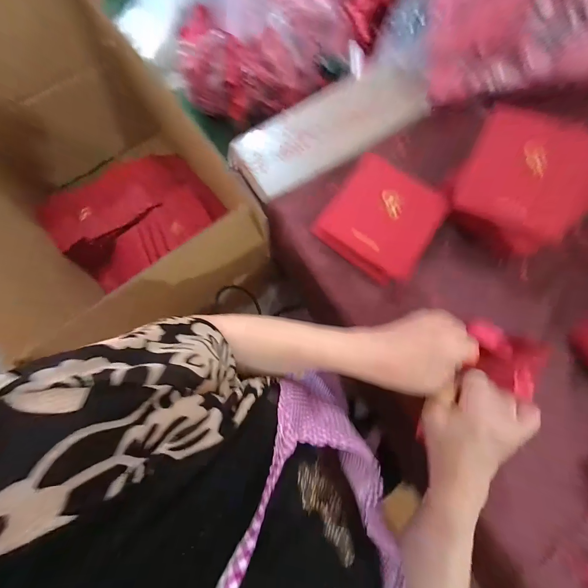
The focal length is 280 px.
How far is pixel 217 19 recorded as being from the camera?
662 mm

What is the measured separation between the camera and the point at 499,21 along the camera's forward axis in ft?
1.30

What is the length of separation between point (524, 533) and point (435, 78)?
69.9 cm

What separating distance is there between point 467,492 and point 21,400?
14.20 inches

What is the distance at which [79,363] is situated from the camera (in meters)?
0.15

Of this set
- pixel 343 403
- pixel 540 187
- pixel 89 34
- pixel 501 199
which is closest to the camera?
pixel 540 187

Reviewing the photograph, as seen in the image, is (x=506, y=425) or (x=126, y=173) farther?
(x=126, y=173)

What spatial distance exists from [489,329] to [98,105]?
1.01 m

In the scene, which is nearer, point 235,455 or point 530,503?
point 235,455

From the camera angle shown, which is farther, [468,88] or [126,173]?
[126,173]

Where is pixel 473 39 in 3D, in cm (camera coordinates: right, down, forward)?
(27.3, -38.7, 42.0)

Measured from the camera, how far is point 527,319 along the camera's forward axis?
433 mm

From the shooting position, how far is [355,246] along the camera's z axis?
0.40m

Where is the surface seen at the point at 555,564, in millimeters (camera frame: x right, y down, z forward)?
(338, 349, 356)

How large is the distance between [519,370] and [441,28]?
525mm

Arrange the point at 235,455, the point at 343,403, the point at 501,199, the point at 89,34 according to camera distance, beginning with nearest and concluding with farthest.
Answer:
the point at 235,455, the point at 501,199, the point at 343,403, the point at 89,34

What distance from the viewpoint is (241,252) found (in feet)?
1.48

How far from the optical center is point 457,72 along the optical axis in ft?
1.45

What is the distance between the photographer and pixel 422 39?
0.46 metres

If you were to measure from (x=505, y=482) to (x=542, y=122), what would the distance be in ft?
1.66

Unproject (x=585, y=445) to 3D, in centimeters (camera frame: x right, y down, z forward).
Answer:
(39.2, 20.4, 37.1)

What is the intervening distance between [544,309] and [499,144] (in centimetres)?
25.3

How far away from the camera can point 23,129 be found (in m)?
0.67
